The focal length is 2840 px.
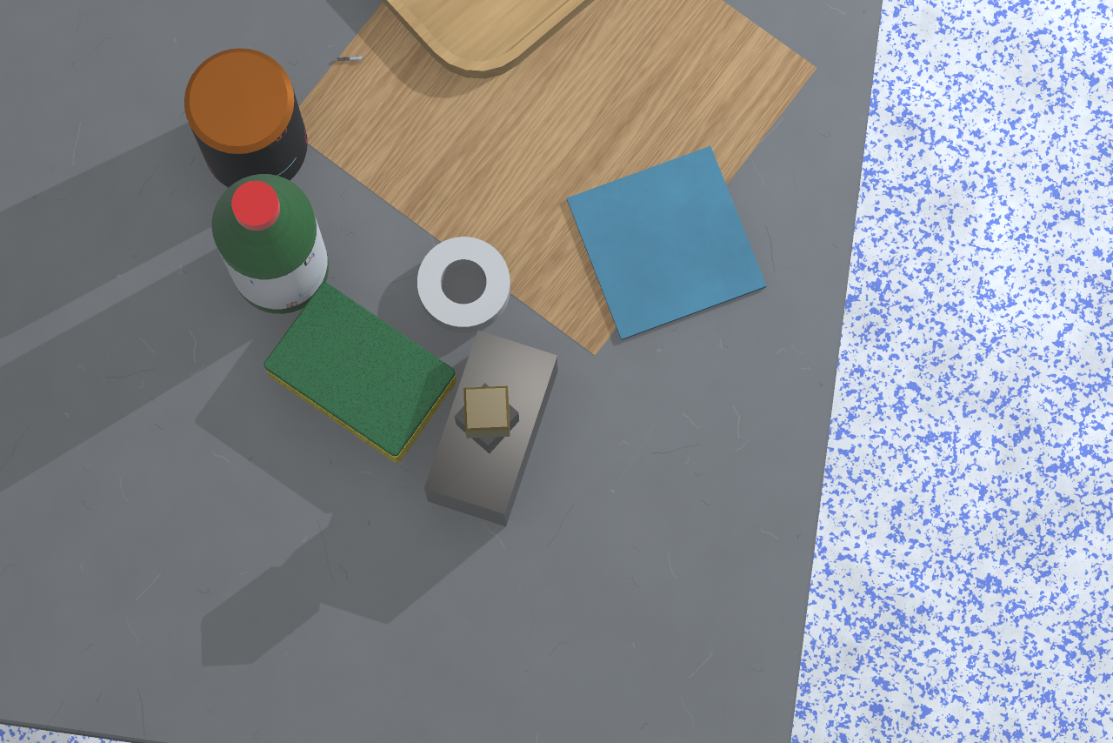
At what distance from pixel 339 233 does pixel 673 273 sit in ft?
0.776

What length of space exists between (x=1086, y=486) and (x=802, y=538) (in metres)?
0.772

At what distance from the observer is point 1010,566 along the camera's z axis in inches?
103.92

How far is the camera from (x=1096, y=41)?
9.003ft

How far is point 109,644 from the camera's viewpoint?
6.369 feet

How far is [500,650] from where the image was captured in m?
1.940

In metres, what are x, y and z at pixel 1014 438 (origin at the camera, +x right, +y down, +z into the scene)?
(0.429, 0.062, 2.664)

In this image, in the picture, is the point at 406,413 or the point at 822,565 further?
the point at 822,565

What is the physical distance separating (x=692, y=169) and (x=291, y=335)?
0.306m

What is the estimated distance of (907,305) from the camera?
8.828 feet

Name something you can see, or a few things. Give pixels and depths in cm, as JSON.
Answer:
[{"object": "can", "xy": [245, 117], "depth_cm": 190.3}, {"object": "bottle", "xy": [270, 243], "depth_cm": 185.5}]

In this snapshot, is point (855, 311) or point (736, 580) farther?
point (855, 311)

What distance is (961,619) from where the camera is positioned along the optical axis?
2630mm

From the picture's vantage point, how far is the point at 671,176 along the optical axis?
2.004 metres

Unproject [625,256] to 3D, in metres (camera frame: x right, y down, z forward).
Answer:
(0.048, -0.081, 1.992)

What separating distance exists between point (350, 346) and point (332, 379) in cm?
2.6

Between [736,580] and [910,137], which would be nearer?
[736,580]

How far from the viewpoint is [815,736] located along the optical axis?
2608mm
